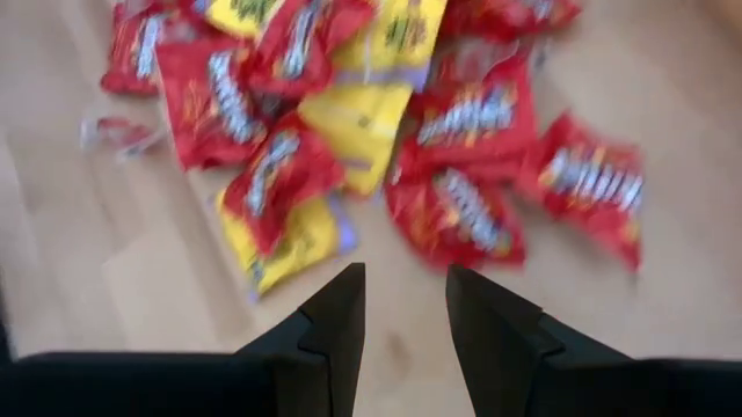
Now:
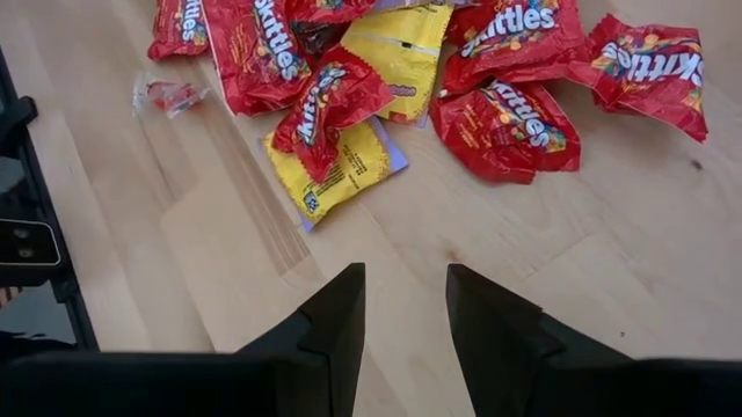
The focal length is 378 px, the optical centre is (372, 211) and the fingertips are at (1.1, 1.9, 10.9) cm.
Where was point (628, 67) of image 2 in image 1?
[574, 184]
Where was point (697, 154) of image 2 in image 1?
[631, 276]
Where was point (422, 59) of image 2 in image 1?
[379, 137]
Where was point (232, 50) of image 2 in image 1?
[185, 103]
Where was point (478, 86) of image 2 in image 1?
[432, 173]
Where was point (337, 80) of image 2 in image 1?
[288, 156]
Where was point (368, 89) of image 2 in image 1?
[320, 167]
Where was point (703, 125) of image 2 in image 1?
[637, 255]
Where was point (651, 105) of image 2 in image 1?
[593, 227]
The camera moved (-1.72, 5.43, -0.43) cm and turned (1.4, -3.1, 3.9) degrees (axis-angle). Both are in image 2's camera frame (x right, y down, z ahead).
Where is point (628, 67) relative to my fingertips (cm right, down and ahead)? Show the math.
In image 1: (574, 184)
Lens distortion: small
With the camera's turn undone = (574, 184) rotated by (-1.4, 3.1, -3.9) degrees = (599, 178)
Disparity in y = 178 - 67 = 111 px
Pixels from centre = 178 - 211 = -33 px
Depth = (focal length · move down - pixels from centre · move ahead) / disparity = (378 · 5.43 - (-33) · (-0.43)) / 111 = (2052.54 - 14.19) / 111 = 2038.35 / 111 = 18.4 cm
Right of the camera ≈ 12.6 cm
Down from the camera ≈ -7.1 cm
Offset = (right, down, depth) - fingertips = (12.6, -7.1, 18.4) - (1.1, 1.9, 10.9) = (11.5, -9.0, 7.5) cm
Is that point where the fingertips would close? no
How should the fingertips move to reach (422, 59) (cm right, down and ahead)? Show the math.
In image 1: (379, 137)
Lens distortion: small
With the camera's turn undone = (379, 137) rotated by (-1.4, 3.1, -3.9) degrees = (395, 145)
Disparity in y = 145 - 59 = 86 px
Pixels from centre = 145 - 211 = -66 px
Depth = (focal length · move down - pixels from centre · move ahead) / disparity = (378 · 5.43 - (-66) · (-0.43)) / 86 = (2052.54 - 28.38) / 86 = 2024.16 / 86 = 23.5 cm
Right of the camera = (x - centre x) · depth / focal length = (422 - 372) · 23.5 / 378 = 3.1 cm
Down from the camera = (y - centre y) · depth / focal length = (59 - 211) · 23.5 / 378 = -9.4 cm
Offset = (right, down, depth) - fingertips = (3.1, -9.4, 23.5) - (1.1, 1.9, 10.9) = (2.0, -11.3, 12.6) cm
Is that point where the fingertips would close? no
